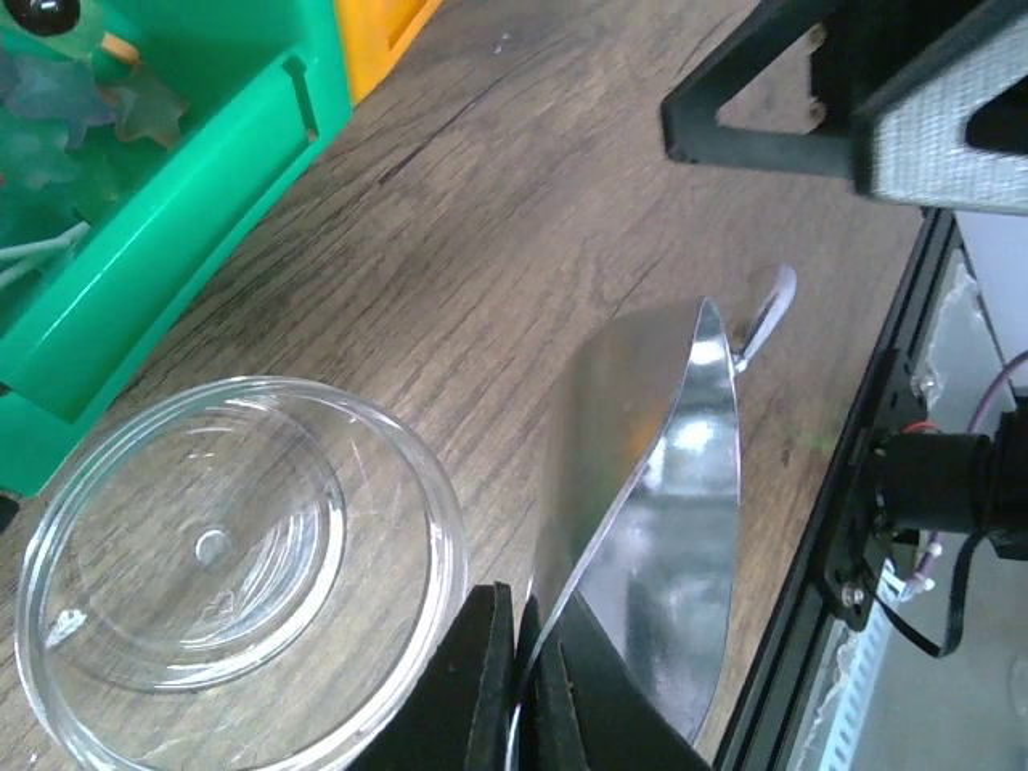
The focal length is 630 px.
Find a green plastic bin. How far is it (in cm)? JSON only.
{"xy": [259, 71], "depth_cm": 14.2}
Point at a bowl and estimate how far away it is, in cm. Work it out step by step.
Position in the image: (241, 593)
Endpoints: (23, 573), (466, 573)
Apparent span = 466 - 23 = 443 px
Physical span: about 12.3 cm
Depth = focal length * physical span / apparent span = 630 * 12.3 / 443 = 17.5 cm
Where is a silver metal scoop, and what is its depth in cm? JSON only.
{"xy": [627, 537], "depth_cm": 13.5}
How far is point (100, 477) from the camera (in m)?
0.154
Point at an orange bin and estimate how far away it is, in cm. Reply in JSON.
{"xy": [379, 28], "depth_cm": 16.0}
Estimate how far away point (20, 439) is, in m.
0.112
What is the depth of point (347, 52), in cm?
15.4
